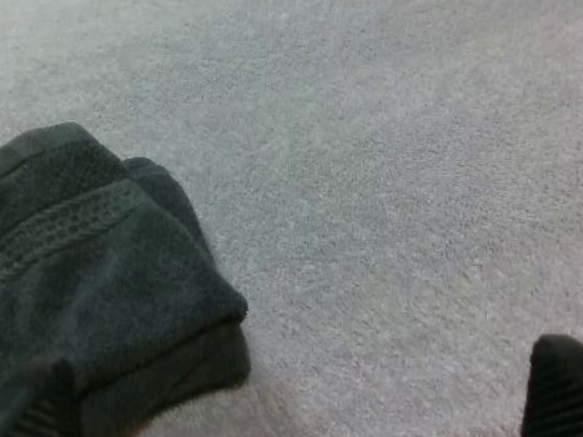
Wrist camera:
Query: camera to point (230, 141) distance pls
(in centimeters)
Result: Relative to the camera, point (230, 141) sits at a depth of 46.6 cm.
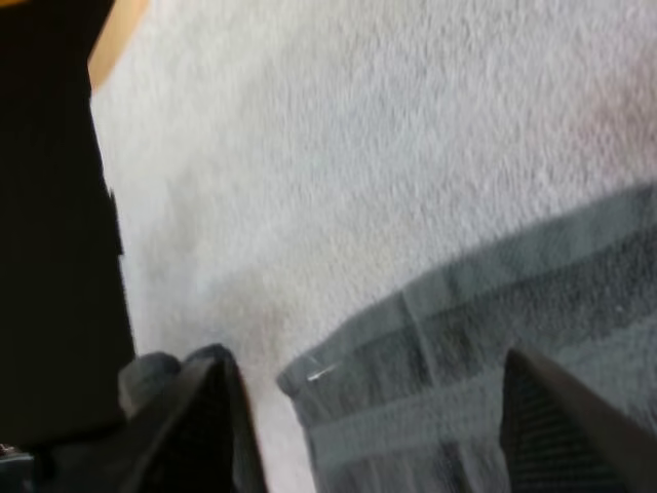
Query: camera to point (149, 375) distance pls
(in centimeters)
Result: Relative to the camera, point (149, 375) sits at a depth of 45.6 cm.
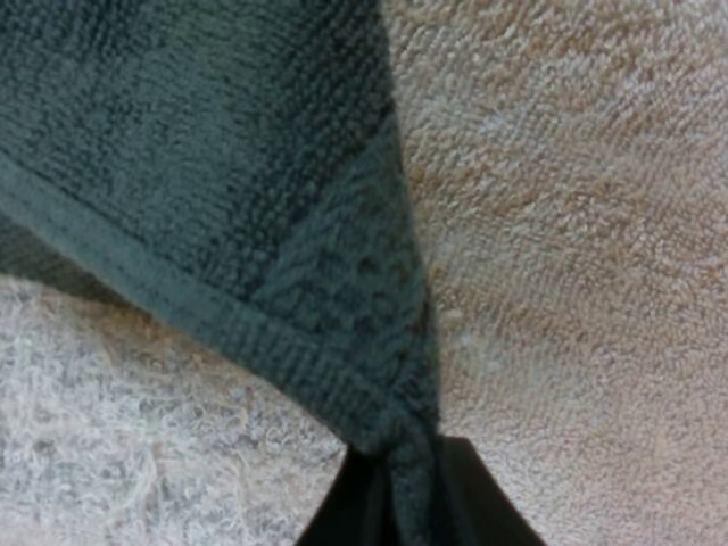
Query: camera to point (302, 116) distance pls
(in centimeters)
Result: Relative to the camera, point (302, 116) sits at a depth of 11.4 cm.
